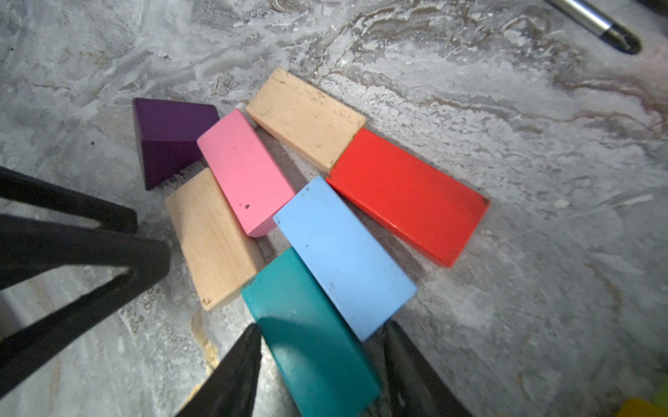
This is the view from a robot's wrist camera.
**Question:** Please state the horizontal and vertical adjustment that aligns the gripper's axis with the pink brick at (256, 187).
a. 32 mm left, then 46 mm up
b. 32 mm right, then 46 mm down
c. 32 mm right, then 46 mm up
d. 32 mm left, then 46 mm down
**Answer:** a

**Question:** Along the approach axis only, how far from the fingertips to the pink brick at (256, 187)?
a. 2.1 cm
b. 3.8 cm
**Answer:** b

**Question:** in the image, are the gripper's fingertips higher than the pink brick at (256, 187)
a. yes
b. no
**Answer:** b

